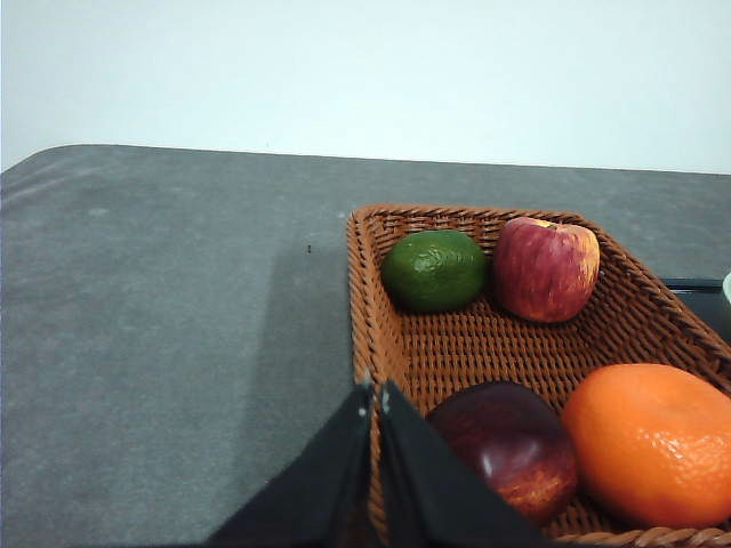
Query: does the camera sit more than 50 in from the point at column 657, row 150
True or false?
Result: False.
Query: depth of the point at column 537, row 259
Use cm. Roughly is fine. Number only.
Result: 34
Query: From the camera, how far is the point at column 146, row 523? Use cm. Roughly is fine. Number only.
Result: 23
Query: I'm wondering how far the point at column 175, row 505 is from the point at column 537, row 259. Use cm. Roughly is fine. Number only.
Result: 25
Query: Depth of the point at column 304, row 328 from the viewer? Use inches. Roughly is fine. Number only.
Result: 15
